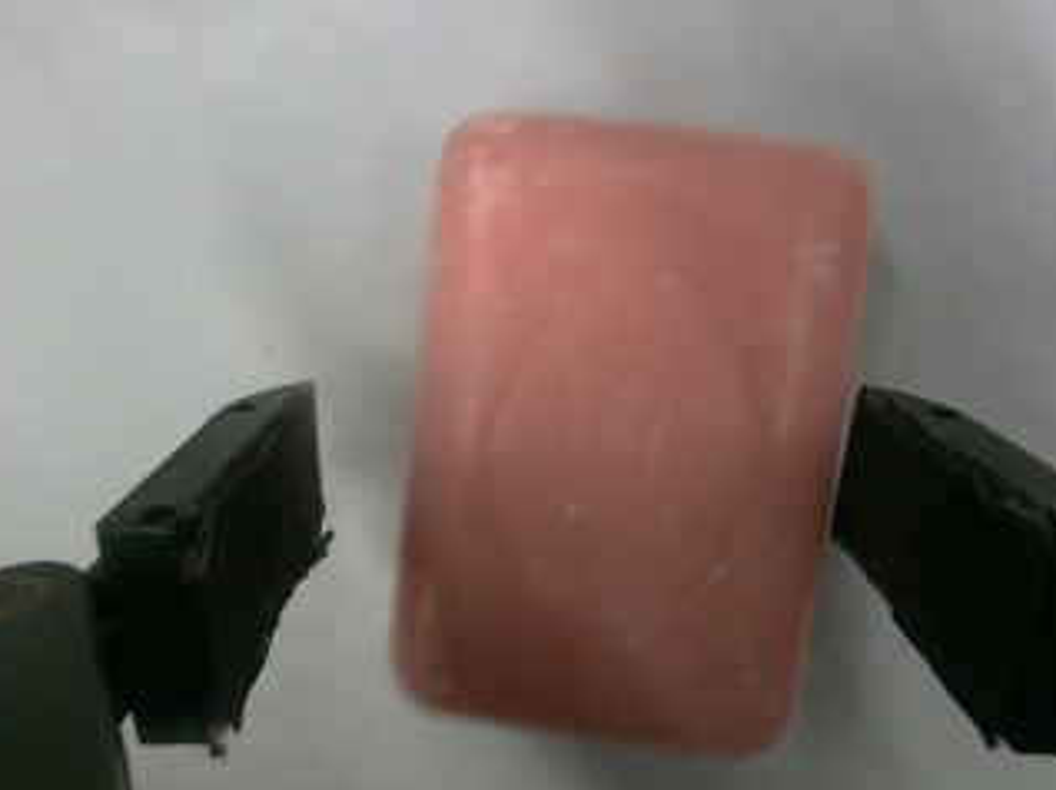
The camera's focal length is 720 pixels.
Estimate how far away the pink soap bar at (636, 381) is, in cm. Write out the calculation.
True span ≈ 7.6 cm
Opposite edges: (601, 735), (662, 130)
Apparent span = √((662 − 601)² + (735 − 130)²) = 608 px
Depth = focal length × true span / apparent span = 720 × 7.6 / 608 = 9.0 cm
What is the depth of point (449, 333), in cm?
9.0
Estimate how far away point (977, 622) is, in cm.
7.0
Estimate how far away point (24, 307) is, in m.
0.12
